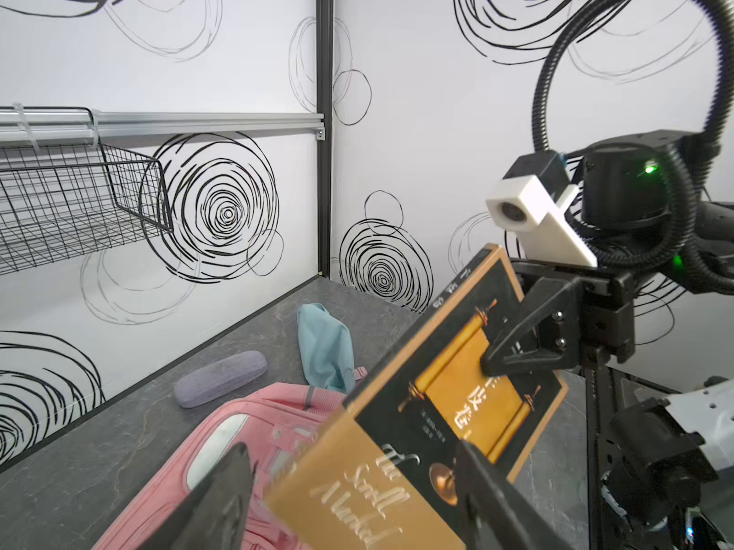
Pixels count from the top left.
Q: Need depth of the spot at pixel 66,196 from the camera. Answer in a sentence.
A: The spot at pixel 66,196 sits about 431 millimeters away.
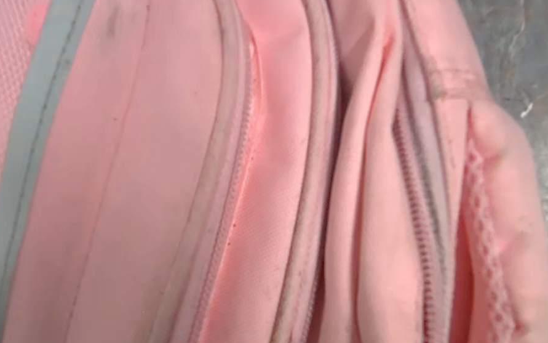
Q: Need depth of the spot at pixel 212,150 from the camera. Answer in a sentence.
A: The spot at pixel 212,150 sits about 108 millimeters away.
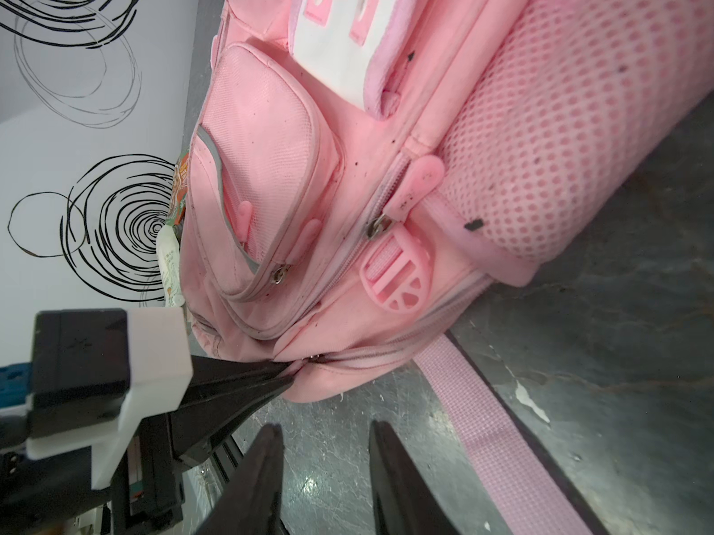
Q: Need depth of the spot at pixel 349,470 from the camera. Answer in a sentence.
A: The spot at pixel 349,470 sits about 205 millimeters away.
